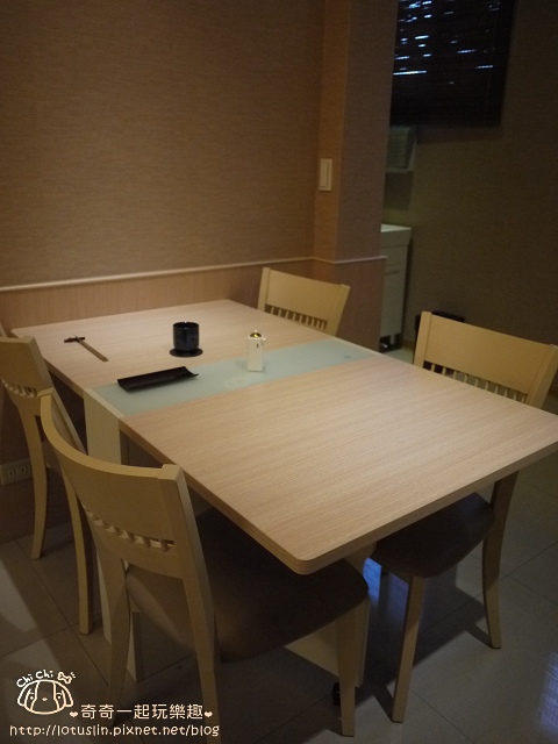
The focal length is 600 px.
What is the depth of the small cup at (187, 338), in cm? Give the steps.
Edges: (185, 321), (185, 354)
Real span ~ 9.2 cm
Span in pixels = 354 - 321 = 33 px
Distance from the camera = focal length * real span / span in pixels = 600 * 9.2 / 33 = 167.3 cm
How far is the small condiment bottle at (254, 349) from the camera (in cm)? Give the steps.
Edges: (256, 330), (255, 372)
Real span ~ 10.7 cm
Span in pixels = sqrt((256 - 255)**2 + (372 - 330)**2) = 42 px
Distance from the camera = focal length * real span / span in pixels = 600 * 10.7 / 42 = 152.9 cm
